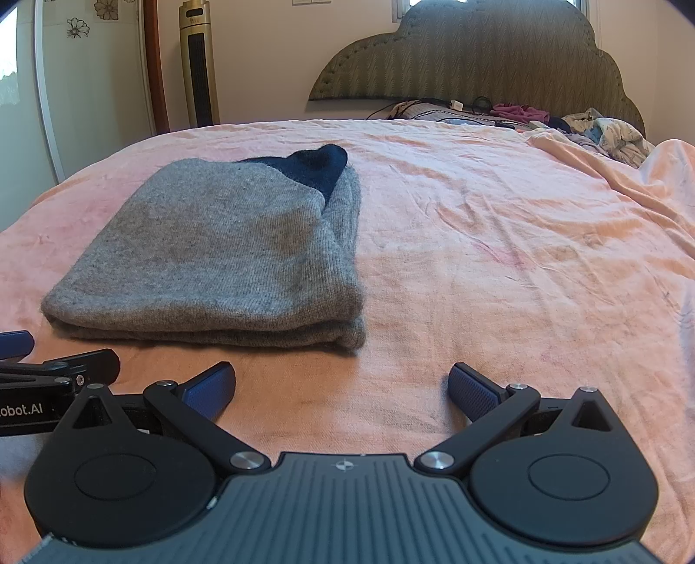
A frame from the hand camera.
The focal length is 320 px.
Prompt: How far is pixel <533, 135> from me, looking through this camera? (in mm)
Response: 560 mm

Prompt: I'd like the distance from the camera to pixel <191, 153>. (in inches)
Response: 18.8 in

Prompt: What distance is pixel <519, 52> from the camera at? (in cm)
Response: 104.5 cm

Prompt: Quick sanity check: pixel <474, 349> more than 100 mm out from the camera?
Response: Yes

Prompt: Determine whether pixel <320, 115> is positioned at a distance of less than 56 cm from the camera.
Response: No

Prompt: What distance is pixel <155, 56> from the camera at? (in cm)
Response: 103.0 cm

